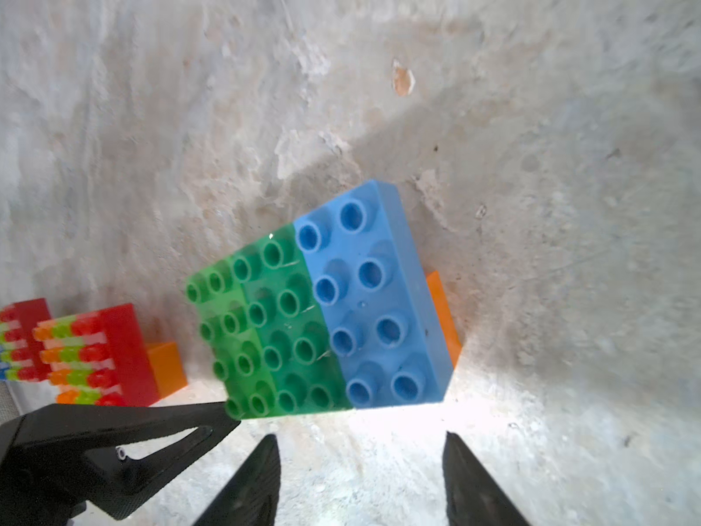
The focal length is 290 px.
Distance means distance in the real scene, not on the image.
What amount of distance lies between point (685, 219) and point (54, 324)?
333 mm

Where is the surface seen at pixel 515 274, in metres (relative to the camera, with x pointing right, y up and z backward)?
(0.061, -0.004, -0.108)

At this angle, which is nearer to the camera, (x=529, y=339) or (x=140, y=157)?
(x=529, y=339)

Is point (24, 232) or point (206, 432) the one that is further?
point (24, 232)

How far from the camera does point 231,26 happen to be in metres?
0.155

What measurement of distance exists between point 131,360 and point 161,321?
0.037 metres

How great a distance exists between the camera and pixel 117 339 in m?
0.187

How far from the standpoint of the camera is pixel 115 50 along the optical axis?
203 mm

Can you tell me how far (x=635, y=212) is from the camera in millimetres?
90

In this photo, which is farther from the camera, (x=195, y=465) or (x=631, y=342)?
(x=195, y=465)

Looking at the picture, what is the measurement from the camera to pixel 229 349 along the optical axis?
0.415 ft

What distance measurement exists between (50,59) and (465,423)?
14.76 inches

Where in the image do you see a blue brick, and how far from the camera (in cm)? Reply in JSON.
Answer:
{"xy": [373, 310], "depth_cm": 9.0}

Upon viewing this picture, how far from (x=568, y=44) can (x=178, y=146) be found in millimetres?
197

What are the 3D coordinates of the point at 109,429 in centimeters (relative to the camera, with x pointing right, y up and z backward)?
(-12.0, -7.8, -14.6)

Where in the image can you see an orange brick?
(443, 314)

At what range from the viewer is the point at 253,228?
0.167 m

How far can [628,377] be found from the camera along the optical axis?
0.312ft

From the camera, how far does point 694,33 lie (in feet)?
0.265
